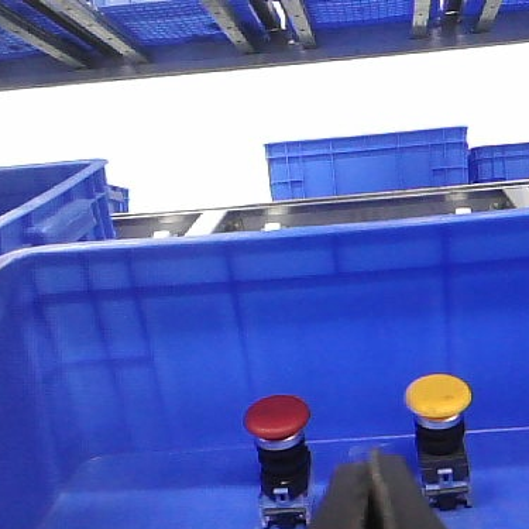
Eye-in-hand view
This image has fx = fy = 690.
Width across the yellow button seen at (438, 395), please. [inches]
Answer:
1.5 in wide.
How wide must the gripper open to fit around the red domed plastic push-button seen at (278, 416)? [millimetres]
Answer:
Just about 38 mm.
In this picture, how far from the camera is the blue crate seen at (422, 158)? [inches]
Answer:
Roughly 59.2 in.
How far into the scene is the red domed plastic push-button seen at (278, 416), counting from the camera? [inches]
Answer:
Roughly 16.0 in.
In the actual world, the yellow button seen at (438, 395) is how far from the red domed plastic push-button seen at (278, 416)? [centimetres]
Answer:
Roughly 9.4 cm.
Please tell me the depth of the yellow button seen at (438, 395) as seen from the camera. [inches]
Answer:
Around 15.9 in.
